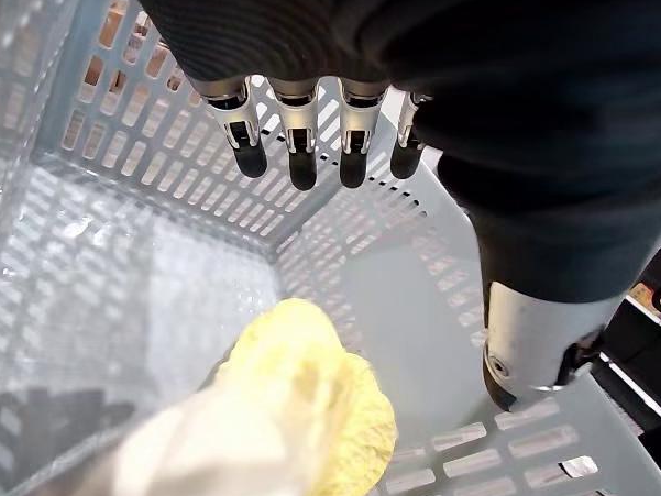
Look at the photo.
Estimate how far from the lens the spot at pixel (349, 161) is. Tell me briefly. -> Depth: 0.163 m.
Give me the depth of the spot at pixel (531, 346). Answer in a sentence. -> It's about 0.093 m away.
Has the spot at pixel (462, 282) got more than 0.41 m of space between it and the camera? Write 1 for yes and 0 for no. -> 0
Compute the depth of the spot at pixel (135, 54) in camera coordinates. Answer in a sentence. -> It's 0.241 m away.
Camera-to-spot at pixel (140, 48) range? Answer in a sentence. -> Its depth is about 0.239 m.
